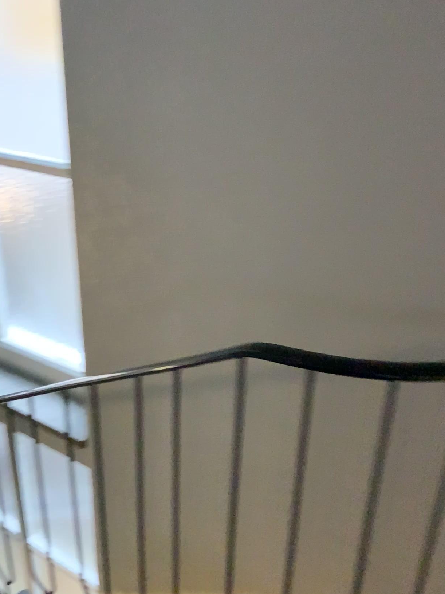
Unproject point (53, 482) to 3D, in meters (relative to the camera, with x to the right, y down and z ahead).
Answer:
(-0.86, 0.94, 2.95)

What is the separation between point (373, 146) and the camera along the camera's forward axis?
1.25m

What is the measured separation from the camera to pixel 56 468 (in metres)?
2.95

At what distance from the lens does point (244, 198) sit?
4.81 ft

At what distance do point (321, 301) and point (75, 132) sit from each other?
2.94 feet

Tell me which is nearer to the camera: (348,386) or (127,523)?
(348,386)

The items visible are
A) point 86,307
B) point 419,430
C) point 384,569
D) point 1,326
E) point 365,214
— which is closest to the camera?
point 365,214

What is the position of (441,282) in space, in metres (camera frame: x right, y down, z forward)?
(0.47, -0.03, 1.26)

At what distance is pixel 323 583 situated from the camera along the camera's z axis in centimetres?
174

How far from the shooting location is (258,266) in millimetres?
1509

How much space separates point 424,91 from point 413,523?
105 centimetres

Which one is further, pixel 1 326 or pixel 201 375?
pixel 1 326

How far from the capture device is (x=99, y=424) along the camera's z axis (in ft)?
6.82

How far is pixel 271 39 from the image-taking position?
4.24 ft

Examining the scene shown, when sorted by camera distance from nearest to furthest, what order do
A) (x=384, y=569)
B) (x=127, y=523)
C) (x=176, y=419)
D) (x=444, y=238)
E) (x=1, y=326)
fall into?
(x=444, y=238) → (x=384, y=569) → (x=176, y=419) → (x=127, y=523) → (x=1, y=326)

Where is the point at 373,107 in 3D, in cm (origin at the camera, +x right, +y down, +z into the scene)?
(32, -40, 122)

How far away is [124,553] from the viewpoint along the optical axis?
226 cm

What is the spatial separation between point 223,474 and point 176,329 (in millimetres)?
515

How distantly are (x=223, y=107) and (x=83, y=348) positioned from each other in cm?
99

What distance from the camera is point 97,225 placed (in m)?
1.80

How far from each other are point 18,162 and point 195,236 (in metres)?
1.06

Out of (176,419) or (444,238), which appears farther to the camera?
(176,419)

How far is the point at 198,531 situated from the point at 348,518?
0.60m
